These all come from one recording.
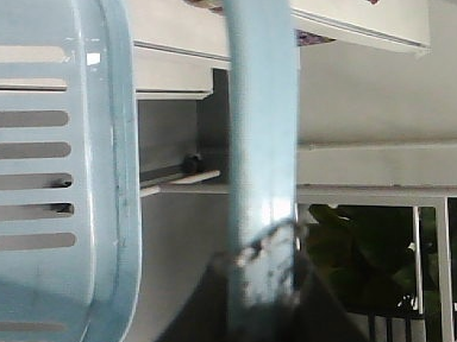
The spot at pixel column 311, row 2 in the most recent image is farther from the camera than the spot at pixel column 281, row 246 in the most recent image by 22.0 in.
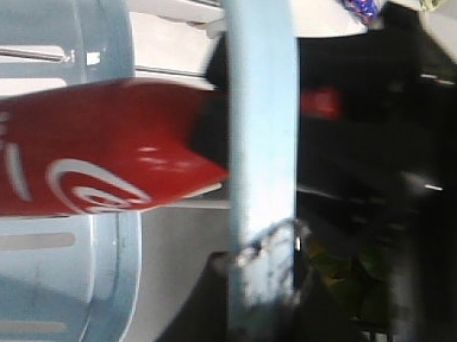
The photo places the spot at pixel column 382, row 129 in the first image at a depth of 60.2 in.
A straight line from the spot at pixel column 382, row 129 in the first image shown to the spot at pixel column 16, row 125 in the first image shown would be 52.9 in long.
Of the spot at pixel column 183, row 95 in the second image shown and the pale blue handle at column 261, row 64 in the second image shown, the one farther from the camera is the spot at pixel column 183, row 95 in the second image shown.
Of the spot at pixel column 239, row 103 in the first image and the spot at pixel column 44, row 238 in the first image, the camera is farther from the spot at pixel column 44, row 238 in the first image.
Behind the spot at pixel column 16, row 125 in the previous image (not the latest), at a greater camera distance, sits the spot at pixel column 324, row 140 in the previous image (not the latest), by 52.3 in.
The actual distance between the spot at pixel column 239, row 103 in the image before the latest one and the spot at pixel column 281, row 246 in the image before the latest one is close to 0.9 in.
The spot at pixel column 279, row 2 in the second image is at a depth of 3.8 in.
